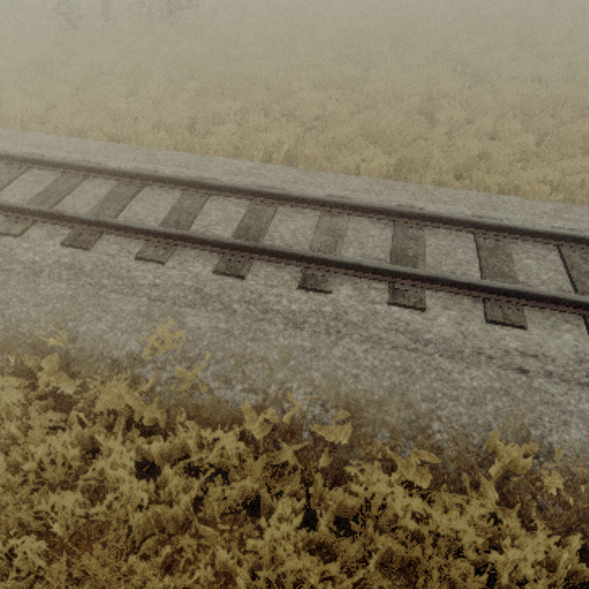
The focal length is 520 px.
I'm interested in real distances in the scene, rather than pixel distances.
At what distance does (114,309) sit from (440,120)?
9.28m

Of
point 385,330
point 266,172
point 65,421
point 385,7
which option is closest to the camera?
point 65,421

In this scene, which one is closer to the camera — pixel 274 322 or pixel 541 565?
pixel 541 565

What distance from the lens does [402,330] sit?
6.10m

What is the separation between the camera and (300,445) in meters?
4.98

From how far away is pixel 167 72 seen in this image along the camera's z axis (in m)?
14.9

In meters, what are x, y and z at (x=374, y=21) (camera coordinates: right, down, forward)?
(2.68, -9.64, 19.62)

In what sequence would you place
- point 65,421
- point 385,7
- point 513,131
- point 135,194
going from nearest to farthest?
point 65,421 < point 135,194 < point 513,131 < point 385,7

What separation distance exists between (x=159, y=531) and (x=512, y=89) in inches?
554

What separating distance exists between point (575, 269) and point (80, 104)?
35.6ft

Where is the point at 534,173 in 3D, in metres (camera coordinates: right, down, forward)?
(4.32, -2.18, 10.47)

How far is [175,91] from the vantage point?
43.4 feet

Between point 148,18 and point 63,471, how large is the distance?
1922 centimetres

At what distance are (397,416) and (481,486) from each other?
3.11 ft

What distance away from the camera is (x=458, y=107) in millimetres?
13344

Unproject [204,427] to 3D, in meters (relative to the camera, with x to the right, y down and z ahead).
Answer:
(-0.95, 1.40, 5.26)

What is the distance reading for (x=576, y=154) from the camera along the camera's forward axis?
1155 cm

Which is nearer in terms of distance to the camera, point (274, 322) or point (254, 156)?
point (274, 322)

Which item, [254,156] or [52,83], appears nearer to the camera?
[254,156]

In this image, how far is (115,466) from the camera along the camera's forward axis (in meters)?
4.54

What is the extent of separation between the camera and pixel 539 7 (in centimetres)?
2261

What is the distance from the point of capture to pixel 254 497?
189 inches

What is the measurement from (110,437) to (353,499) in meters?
2.35
